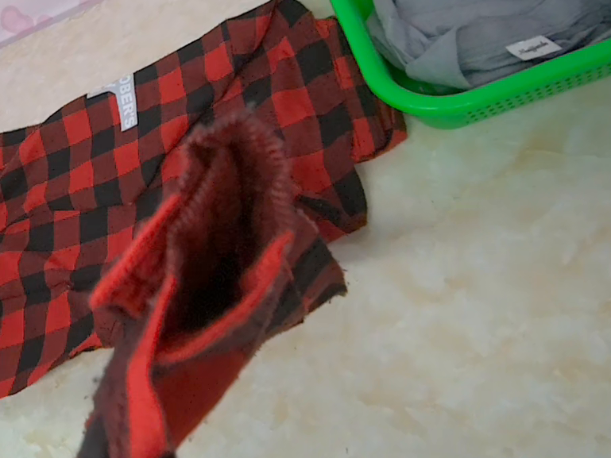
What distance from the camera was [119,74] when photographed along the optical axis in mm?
706

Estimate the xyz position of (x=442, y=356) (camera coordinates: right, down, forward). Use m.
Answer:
(0.097, 0.090, 0.507)

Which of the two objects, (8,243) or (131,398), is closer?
(131,398)

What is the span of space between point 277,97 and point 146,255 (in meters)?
0.501

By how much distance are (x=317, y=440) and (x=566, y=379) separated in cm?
18.4

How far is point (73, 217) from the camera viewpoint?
0.618m

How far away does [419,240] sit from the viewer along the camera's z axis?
0.541 metres

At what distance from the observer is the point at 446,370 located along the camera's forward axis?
503 mm

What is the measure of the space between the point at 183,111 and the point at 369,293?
0.273 m

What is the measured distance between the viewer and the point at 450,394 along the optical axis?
0.497 meters

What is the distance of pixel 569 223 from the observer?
525 millimetres

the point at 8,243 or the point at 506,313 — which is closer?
the point at 506,313

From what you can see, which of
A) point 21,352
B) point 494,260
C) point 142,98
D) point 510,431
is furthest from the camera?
point 142,98

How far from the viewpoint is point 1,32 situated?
0.816 m

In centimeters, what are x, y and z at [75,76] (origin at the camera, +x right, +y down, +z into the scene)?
(-33.7, -21.1, 73.0)

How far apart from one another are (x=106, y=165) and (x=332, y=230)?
0.924 ft

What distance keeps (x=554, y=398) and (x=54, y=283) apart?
46.8 centimetres

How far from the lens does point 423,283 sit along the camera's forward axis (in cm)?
52.9

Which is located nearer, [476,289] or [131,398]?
[131,398]

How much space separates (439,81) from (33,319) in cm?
48.4

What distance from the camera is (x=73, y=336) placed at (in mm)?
560

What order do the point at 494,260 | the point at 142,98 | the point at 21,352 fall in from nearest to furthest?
1. the point at 494,260
2. the point at 21,352
3. the point at 142,98

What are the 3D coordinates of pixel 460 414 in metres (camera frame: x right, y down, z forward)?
(0.104, 0.127, 0.491)
